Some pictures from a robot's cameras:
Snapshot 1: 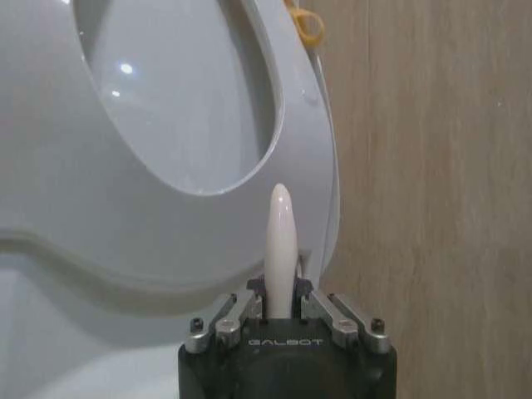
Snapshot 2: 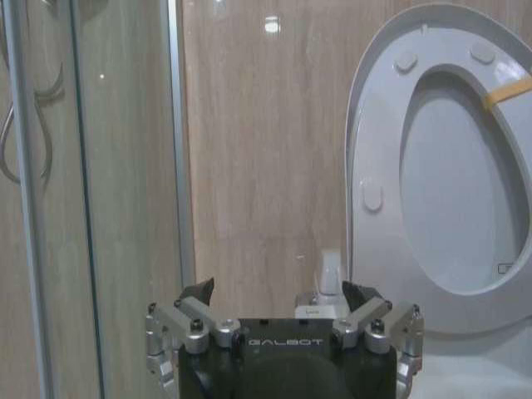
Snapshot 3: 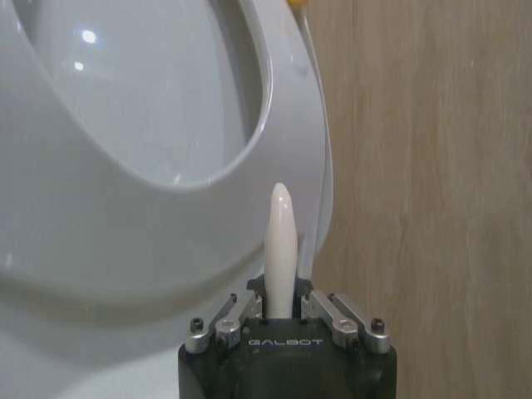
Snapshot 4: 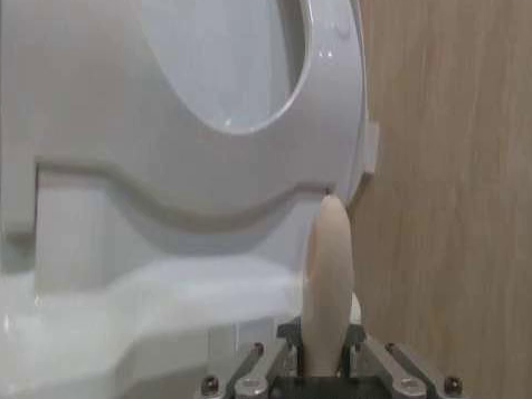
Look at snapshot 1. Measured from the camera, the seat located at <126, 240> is 21.9 centimetres away.
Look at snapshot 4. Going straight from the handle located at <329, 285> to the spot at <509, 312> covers 54.4 centimetres.
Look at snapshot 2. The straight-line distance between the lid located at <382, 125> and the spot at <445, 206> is 17.3 centimetres.
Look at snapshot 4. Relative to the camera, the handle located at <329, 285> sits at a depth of 16.2 centimetres.
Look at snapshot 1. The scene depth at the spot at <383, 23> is 67.4 centimetres.
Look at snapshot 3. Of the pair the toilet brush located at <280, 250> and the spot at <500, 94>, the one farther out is the spot at <500, 94>.
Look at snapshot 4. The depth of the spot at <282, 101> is 48.8 centimetres.
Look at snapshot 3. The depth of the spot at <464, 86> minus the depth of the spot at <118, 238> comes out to 28.1 centimetres.
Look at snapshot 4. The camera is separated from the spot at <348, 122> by 46.5 centimetres.
